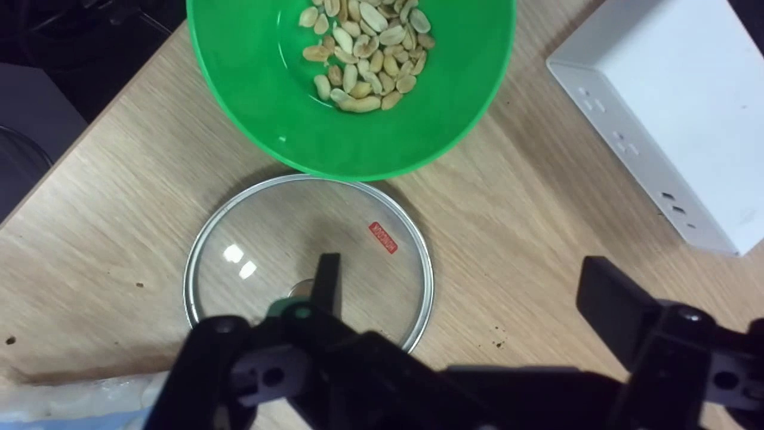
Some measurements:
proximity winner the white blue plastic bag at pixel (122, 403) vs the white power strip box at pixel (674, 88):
white power strip box
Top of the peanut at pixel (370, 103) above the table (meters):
0.024
